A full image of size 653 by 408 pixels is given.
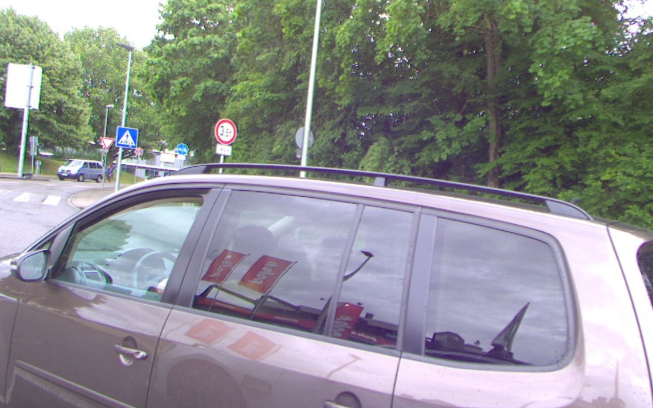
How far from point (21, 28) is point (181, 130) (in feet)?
111

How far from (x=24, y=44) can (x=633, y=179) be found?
5756cm

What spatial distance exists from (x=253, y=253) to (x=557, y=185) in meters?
17.8

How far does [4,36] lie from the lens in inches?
2221

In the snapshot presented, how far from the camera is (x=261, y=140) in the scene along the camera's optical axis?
29.2m

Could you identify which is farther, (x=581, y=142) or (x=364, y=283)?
(x=581, y=142)

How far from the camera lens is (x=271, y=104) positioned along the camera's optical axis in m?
24.2

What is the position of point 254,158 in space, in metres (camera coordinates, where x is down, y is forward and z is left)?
(-2.23, 29.92, 3.56)

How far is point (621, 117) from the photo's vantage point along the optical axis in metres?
15.5

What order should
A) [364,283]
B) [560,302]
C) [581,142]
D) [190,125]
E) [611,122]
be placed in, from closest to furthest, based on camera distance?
1. [560,302]
2. [364,283]
3. [611,122]
4. [581,142]
5. [190,125]

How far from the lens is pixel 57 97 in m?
58.3

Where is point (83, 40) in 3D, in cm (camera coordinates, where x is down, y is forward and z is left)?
(-2053, 7910, 3140)

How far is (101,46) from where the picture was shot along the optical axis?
7809cm

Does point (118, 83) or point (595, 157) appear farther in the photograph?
point (118, 83)

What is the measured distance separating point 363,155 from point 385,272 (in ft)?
65.3

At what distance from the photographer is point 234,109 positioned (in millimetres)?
30915

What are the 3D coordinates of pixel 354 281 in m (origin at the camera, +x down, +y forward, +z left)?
(0.40, 3.10, -0.16)

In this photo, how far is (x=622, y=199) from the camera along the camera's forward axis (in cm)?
1449

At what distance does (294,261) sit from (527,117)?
16.0 meters

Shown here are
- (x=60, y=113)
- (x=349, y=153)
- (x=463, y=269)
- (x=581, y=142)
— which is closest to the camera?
(x=463, y=269)

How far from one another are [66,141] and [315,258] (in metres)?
62.6

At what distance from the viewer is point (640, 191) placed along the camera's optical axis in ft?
45.5

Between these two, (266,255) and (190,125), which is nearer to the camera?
(266,255)
